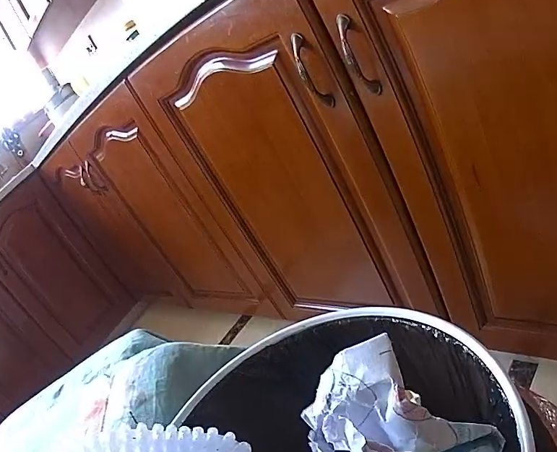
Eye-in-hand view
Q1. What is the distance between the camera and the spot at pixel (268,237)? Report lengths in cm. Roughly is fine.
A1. 87 cm

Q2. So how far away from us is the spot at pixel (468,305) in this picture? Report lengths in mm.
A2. 641 mm

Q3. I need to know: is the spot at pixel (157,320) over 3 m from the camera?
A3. No

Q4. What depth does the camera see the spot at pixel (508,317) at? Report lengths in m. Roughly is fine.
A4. 0.61 m

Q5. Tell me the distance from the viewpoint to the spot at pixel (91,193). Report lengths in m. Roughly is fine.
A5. 1.25 m

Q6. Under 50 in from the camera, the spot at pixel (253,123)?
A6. Yes

